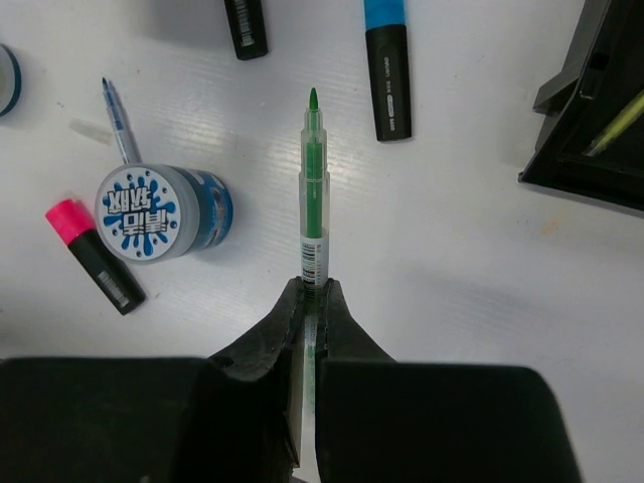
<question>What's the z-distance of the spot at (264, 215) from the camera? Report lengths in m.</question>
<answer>0.301m.</answer>
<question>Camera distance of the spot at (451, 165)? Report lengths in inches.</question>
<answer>10.7in.</answer>
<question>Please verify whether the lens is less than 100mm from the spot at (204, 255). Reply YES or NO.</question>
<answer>NO.</answer>
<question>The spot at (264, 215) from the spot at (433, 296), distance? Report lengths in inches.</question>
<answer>5.4in.</answer>
